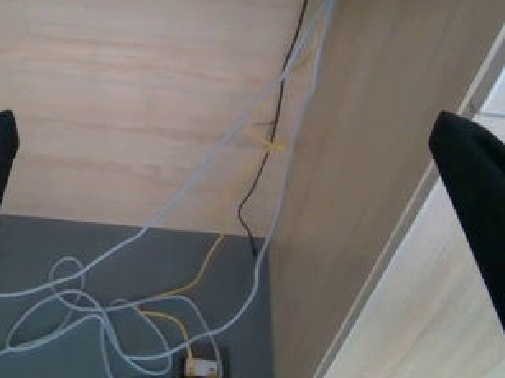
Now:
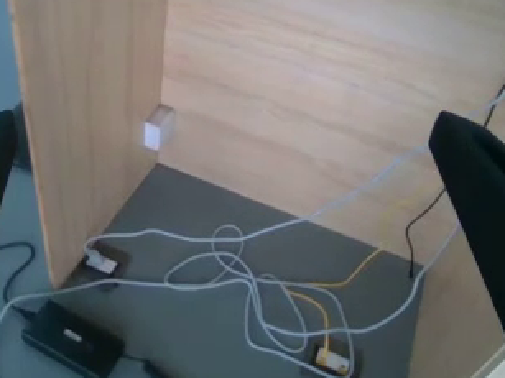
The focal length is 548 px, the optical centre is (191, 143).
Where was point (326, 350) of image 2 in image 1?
[192, 359]
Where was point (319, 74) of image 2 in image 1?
[111, 83]
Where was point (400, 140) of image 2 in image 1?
[210, 129]
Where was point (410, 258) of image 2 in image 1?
[249, 237]
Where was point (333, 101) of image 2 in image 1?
[133, 106]
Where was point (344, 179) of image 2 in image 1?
[169, 180]
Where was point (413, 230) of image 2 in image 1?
[245, 210]
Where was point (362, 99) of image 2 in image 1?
[161, 98]
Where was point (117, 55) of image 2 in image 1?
out of view
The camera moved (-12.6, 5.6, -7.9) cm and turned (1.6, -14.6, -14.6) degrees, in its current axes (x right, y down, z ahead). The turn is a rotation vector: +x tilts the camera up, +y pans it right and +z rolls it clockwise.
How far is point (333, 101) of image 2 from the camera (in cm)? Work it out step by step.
In image 1: (133, 106)
Lens distortion: small
Corrected for the turn = (133, 106) rotated by (-1.6, 14.6, 14.6) degrees = (281, 125)
Disparity in x = 281 - 333 = -52 px
Pixels from centre = 281 - 191 = 90 px
Depth = (focal length * move right - pixels from centre * move ahead) / disparity = (548 * (-12.6) - 90 * (-7.9)) / (-52) = (-6904.8 - (-711)) / (-52) = -6193.8 / (-52) = 119.1 cm
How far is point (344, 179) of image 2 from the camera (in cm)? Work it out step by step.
In image 1: (169, 180)
Lens distortion: small
Corrected for the turn = (169, 180) rotated by (-1.6, 14.6, 14.6) degrees = (298, 207)
Disparity in x = 298 - 344 = -46 px
Pixels from centre = 298 - 191 = 107 px
Depth = (focal length * move right - pixels from centre * move ahead) / disparity = (548 * (-12.6) - 107 * (-7.9)) / (-46) = (-6904.8 - (-845.3)) / (-46) = -6059.5 / (-46) = 131.7 cm
